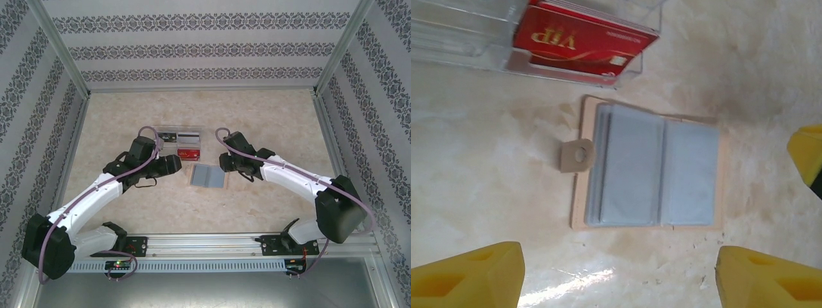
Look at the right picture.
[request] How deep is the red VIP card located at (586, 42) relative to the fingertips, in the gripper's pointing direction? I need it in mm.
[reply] 136 mm.
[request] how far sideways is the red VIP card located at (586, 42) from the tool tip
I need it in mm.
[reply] 23 mm to the left.
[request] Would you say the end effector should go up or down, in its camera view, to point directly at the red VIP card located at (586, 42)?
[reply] Up.
